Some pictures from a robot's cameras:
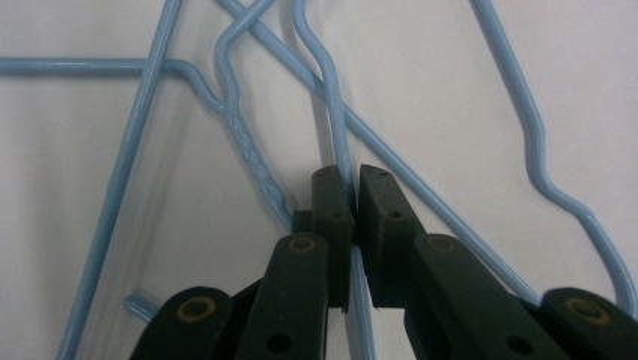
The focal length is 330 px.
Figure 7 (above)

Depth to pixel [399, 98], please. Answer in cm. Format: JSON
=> {"answer_cm": 11.5}
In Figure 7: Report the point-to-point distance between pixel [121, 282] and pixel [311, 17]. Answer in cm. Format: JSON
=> {"answer_cm": 10.8}
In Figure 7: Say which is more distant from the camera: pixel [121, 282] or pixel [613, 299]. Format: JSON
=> {"answer": "pixel [613, 299]"}
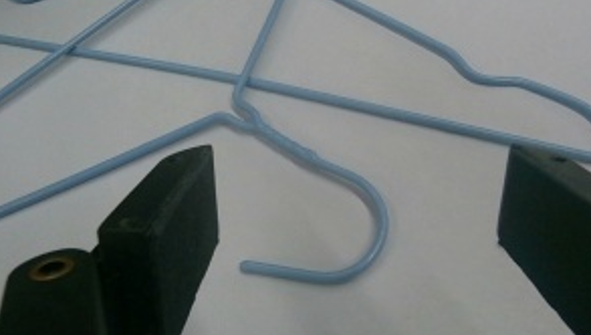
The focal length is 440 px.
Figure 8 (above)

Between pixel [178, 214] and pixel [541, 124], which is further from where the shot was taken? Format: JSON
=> {"answer": "pixel [541, 124]"}
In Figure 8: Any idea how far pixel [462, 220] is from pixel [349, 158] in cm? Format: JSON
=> {"answer_cm": 5.6}
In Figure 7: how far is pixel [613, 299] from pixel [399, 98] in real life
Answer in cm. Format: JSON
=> {"answer_cm": 11.3}
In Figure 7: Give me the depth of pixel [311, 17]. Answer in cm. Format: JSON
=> {"answer_cm": 11.2}
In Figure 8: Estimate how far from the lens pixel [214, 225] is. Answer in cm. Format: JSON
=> {"answer_cm": 9.7}
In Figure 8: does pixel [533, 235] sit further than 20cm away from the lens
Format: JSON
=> {"answer": false}
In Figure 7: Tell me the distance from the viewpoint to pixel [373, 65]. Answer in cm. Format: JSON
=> {"answer_cm": 11.4}
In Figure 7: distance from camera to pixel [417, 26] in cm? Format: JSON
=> {"answer_cm": 11.7}
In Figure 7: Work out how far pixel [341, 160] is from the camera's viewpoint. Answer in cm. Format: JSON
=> {"answer_cm": 11.0}
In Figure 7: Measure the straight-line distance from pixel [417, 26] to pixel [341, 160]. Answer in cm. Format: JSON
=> {"answer_cm": 5.6}
